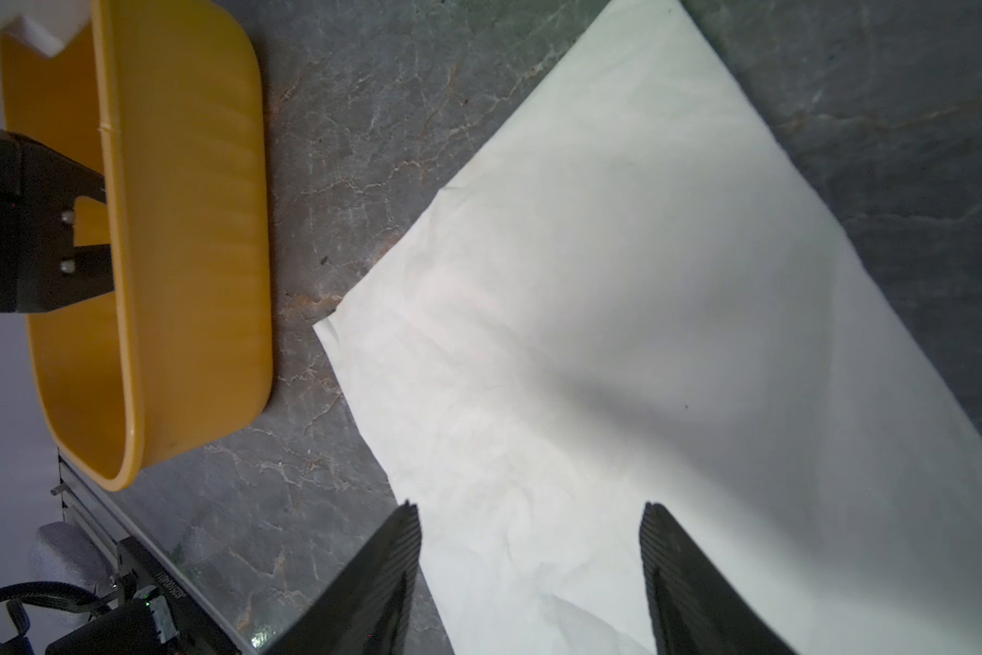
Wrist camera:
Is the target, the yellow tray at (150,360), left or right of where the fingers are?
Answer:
I'm going with left.
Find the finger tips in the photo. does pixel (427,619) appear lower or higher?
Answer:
In the photo, pixel (427,619) appears lower than the finger tips.
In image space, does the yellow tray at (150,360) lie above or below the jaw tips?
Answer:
In the frame, the yellow tray at (150,360) is above the jaw tips.
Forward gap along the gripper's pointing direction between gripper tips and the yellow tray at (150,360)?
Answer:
7.4 cm in the pointing direction.
